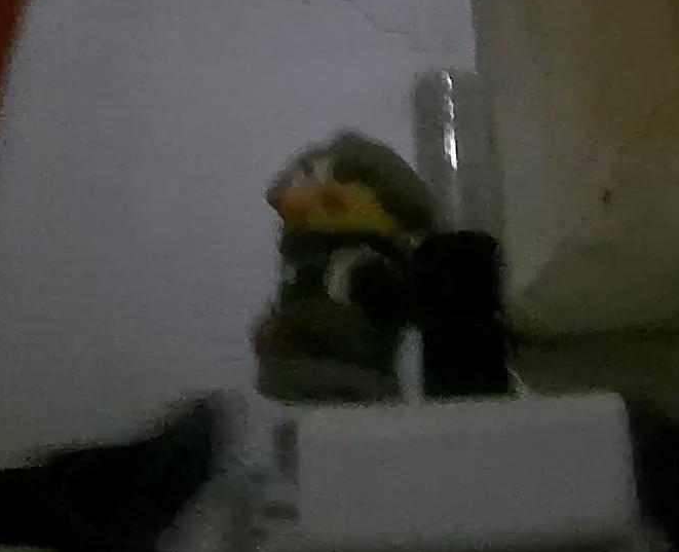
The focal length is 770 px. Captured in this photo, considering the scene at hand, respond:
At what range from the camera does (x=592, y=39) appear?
0.498ft

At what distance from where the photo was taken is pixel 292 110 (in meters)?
0.201

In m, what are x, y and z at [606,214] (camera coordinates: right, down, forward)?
(0.053, -0.012, 0.143)

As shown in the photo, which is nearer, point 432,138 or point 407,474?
point 407,474

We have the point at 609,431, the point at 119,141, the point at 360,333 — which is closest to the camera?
the point at 609,431

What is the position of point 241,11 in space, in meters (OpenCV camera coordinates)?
(-0.030, -0.077, 0.212)

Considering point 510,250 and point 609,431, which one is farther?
point 510,250

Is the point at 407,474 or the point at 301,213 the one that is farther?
the point at 301,213

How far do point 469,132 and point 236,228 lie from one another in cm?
6.5

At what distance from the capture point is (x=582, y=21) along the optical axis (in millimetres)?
155

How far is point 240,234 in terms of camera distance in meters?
0.192

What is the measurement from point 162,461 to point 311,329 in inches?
2.35

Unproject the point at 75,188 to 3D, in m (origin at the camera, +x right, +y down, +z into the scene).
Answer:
(-0.073, -0.023, 0.198)

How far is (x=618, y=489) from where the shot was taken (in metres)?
0.120

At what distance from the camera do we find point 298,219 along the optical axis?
166 millimetres

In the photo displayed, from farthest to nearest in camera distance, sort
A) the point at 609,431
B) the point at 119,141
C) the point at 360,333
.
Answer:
1. the point at 119,141
2. the point at 360,333
3. the point at 609,431

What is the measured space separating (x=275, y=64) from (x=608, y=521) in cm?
14.8

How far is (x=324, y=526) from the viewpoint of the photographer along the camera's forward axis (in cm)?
12.4

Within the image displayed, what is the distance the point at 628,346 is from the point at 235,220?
10.4 centimetres

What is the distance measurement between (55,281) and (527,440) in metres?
0.128

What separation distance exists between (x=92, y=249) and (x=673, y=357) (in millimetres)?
151

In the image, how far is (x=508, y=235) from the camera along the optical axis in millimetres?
176

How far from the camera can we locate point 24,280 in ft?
0.627
